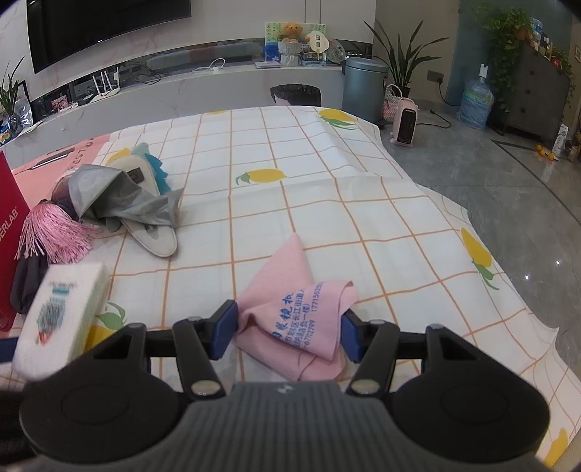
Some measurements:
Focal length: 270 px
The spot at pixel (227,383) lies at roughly thirteen centimetres from the camera.
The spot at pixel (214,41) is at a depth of one hundred thirty-three centimetres.
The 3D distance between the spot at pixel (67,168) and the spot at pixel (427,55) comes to two hundred twenty-four centimetres.
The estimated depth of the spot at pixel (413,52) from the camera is one hundred thirty-three centimetres.
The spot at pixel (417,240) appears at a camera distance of twenty-one centimetres.
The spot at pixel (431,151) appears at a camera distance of one hundred twenty-seven centimetres.
